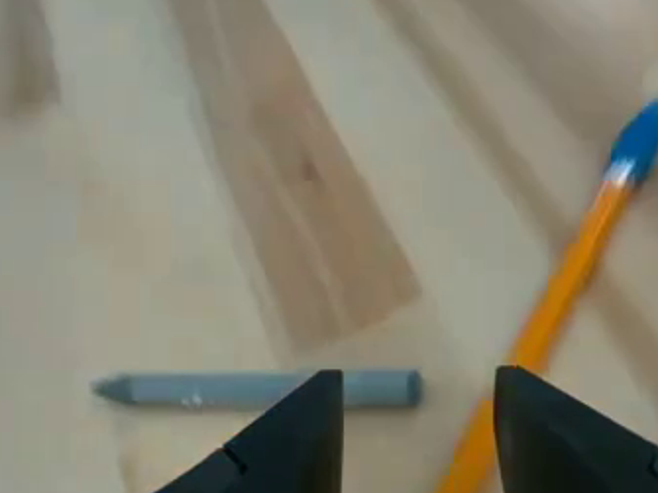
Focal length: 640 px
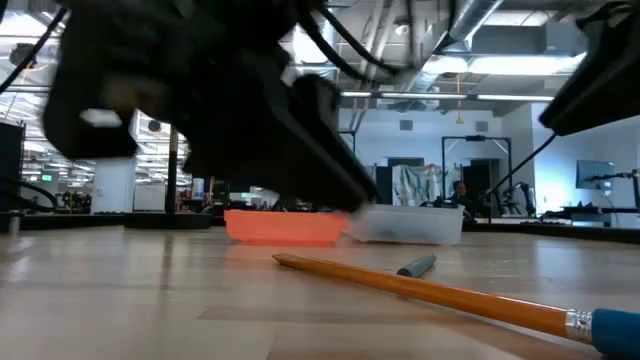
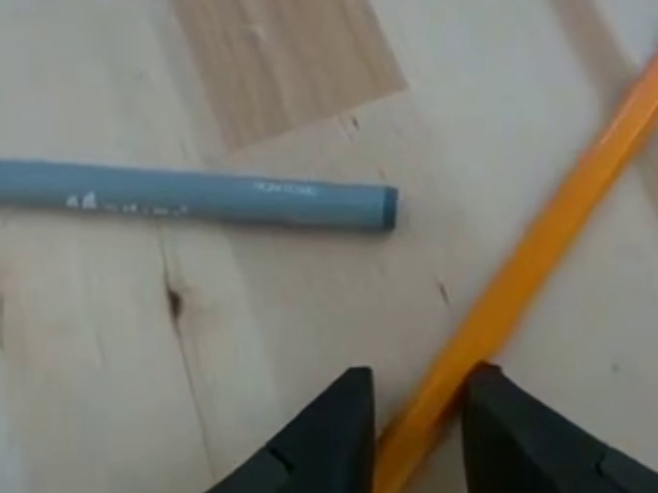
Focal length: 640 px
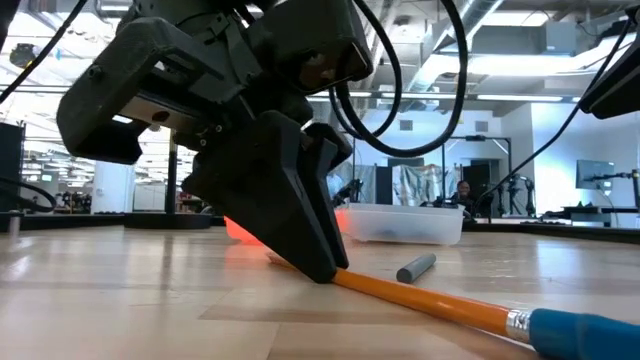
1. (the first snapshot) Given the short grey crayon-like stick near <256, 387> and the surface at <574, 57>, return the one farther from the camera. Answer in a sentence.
The surface at <574, 57> is the farther one.
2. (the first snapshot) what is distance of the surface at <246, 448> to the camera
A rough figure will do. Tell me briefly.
7 cm from the camera.
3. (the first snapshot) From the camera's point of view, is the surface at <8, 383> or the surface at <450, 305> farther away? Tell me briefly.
Looks like the surface at <8, 383>.
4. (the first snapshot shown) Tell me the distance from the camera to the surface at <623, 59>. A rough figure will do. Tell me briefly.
Estimated at 19 cm.
